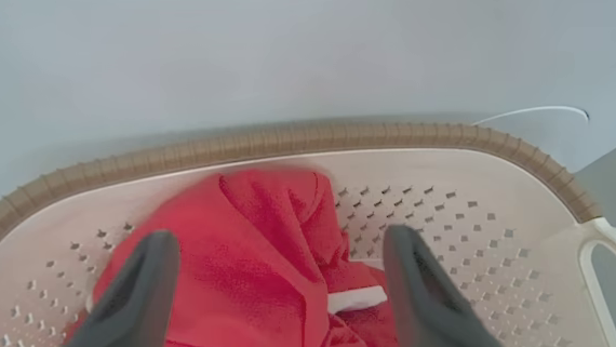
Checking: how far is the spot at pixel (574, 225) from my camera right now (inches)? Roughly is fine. 10 in or so.
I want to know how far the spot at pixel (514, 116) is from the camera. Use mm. Its depth is about 255 mm.
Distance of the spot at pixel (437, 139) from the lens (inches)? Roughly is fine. It's roughly 10 in from the lens.
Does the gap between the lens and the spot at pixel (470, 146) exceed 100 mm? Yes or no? Yes
